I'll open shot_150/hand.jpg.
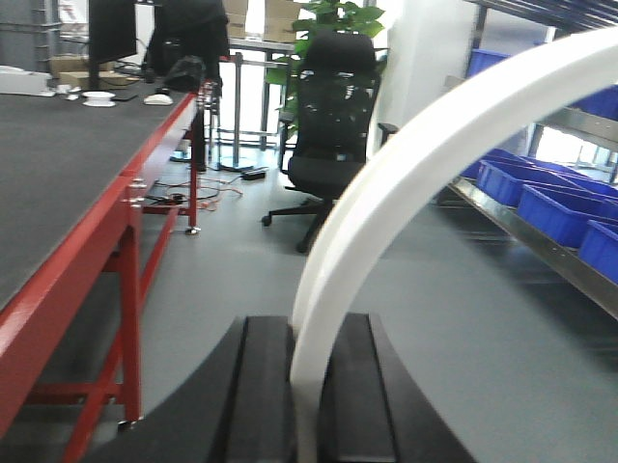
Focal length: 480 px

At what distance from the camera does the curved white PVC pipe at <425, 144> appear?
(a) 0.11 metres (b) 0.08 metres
(b) 0.08 metres
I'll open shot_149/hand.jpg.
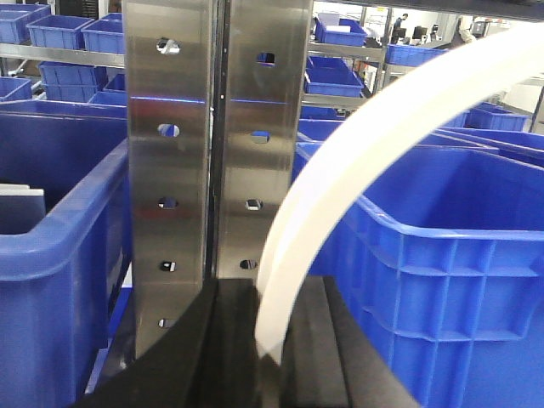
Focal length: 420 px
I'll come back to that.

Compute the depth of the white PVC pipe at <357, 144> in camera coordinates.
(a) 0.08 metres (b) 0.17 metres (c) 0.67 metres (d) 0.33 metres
(a) 0.08 metres
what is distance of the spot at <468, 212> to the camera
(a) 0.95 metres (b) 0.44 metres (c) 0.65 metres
(c) 0.65 metres
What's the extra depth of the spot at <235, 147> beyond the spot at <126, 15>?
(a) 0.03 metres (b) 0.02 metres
(a) 0.03 metres
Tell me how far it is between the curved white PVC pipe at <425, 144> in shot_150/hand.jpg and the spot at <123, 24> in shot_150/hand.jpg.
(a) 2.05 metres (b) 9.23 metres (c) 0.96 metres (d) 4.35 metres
(a) 2.05 metres
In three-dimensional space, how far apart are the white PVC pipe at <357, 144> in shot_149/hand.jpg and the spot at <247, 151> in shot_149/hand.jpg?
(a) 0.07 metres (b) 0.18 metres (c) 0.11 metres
(b) 0.18 metres
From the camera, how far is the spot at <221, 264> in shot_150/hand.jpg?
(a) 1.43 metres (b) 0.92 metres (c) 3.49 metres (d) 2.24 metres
(d) 2.24 metres
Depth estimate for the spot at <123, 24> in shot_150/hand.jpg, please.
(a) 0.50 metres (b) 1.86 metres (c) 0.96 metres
(b) 1.86 metres
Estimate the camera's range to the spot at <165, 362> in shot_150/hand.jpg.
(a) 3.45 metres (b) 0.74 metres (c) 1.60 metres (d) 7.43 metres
(c) 1.60 metres
